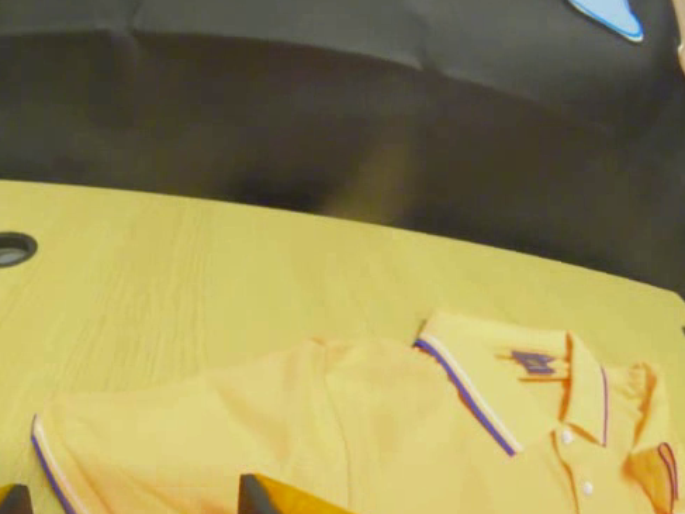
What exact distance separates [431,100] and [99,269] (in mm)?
399

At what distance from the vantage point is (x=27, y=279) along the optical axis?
23.1cm

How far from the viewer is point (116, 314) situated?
23.0 centimetres

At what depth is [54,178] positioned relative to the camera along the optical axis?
418 millimetres

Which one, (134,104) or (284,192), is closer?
(134,104)

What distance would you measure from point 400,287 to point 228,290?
5.54 inches

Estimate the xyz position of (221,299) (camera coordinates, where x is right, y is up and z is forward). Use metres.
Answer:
(-0.076, -0.030, 0.277)

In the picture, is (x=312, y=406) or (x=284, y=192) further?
(x=284, y=192)

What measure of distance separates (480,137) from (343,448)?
43.1 centimetres

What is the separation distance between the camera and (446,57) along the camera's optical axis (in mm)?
457

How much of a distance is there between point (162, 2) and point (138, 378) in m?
0.404

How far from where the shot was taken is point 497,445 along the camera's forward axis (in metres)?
0.230

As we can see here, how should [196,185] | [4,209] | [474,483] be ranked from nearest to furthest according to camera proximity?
[474,483], [4,209], [196,185]

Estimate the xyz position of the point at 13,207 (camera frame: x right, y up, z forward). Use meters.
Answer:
(-0.276, 0.055, 0.307)

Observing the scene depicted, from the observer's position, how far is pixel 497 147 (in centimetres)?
51.4

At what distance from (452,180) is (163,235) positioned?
346mm

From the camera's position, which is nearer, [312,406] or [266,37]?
[312,406]

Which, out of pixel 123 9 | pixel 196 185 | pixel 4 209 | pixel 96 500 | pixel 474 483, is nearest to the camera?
pixel 96 500

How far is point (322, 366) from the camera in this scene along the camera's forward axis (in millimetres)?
245

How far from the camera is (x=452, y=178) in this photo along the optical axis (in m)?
0.523

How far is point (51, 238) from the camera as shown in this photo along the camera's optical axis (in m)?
0.281

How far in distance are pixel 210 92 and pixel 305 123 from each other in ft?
0.345

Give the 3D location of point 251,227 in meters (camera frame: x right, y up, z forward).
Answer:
(-0.079, 0.029, 0.384)
